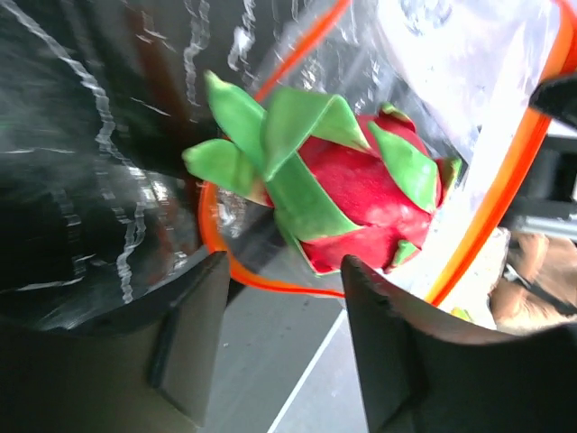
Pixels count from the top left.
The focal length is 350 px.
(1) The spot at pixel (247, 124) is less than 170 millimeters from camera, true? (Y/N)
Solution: Y
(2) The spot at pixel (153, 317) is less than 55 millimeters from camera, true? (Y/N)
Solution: N
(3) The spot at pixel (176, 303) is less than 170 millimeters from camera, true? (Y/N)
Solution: Y
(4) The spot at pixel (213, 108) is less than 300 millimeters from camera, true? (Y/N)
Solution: Y
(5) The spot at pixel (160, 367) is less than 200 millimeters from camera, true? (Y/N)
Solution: Y
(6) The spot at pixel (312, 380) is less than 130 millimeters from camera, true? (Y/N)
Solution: N
